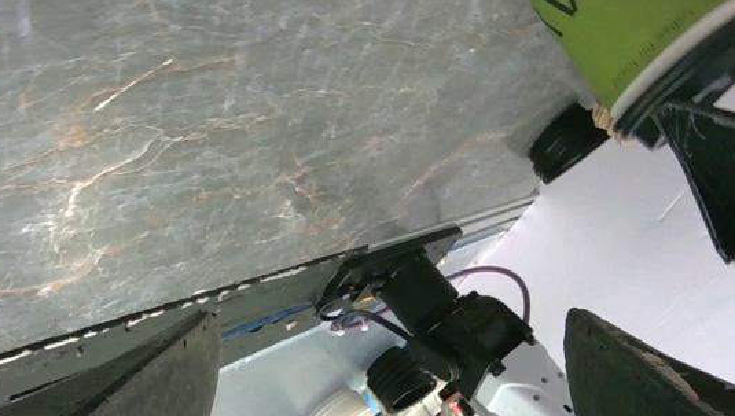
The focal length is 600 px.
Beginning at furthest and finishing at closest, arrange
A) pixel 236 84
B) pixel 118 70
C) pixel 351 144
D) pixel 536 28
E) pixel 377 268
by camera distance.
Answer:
pixel 377 268
pixel 536 28
pixel 351 144
pixel 236 84
pixel 118 70

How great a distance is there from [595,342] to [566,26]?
242 millimetres

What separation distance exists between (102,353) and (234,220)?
0.374ft

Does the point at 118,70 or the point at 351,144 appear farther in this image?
the point at 351,144

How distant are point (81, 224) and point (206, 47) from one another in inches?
3.76

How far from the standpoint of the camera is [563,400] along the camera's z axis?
0.48 metres

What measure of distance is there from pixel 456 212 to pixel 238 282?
284 mm

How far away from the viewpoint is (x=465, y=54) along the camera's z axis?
36.9cm

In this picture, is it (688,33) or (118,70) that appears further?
(688,33)

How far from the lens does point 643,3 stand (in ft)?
0.91

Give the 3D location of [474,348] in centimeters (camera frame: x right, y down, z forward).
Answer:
(9.4, 12.3, 51.0)

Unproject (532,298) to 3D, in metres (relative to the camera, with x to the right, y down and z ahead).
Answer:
(0.241, 0.133, 0.851)

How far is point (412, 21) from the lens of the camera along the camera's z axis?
308mm

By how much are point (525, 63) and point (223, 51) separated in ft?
0.90

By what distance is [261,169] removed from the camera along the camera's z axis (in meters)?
0.32

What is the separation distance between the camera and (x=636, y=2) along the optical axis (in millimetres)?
280

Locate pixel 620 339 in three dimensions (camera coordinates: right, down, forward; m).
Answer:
(0.048, 0.025, 0.110)

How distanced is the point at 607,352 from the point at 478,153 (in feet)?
1.39

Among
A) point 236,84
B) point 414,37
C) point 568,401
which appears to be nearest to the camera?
point 236,84

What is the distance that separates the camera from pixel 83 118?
0.717ft

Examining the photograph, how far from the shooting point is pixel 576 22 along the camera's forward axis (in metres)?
0.31

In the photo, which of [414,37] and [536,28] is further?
[536,28]

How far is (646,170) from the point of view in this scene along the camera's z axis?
72.6 centimetres
